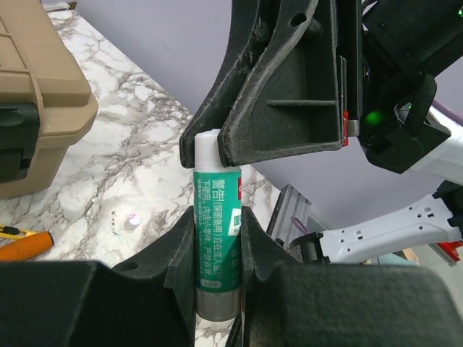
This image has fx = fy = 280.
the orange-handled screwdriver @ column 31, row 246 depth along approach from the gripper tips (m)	0.078
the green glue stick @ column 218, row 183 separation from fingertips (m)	0.044
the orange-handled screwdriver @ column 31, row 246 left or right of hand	left
